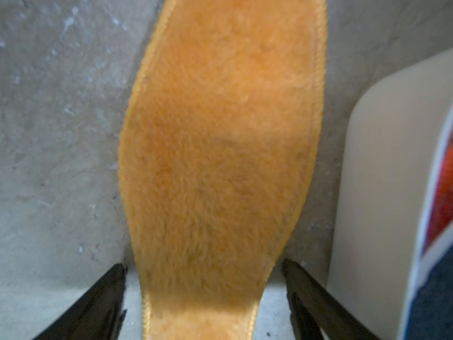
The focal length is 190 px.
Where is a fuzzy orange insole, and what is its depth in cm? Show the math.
Pixel: (217, 148)
Opposite edges: (118, 166), (312, 172)
Apparent span = √((312 - 118)² + (172 - 166)²) = 194 px
Physical span ≈ 8.2 cm
Depth = focal length · physical span / apparent span = 190 · 8.2 / 194 = 8.0 cm
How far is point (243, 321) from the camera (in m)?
0.095
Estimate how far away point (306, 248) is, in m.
0.094
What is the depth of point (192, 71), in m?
0.070
